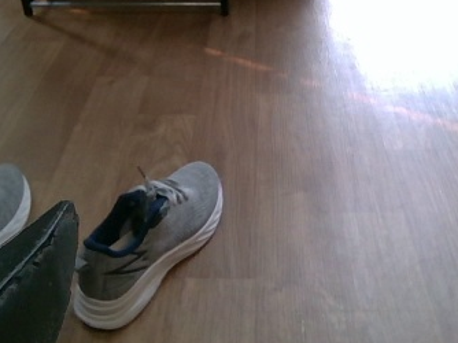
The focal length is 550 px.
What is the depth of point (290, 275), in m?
0.70
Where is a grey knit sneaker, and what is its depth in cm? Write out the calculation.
Position in the image: (158, 222)
Opposite edges: (75, 312), (211, 167)
Size in the image = √((211 - 75)² + (312 - 167)²) = 199 px
Real size ≈ 26.3 cm
Distance from the camera = focal length × real size / size in the image = 550 × 26.3 / 199 = 72.7 cm
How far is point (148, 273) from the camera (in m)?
0.66
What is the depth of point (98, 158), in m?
0.89
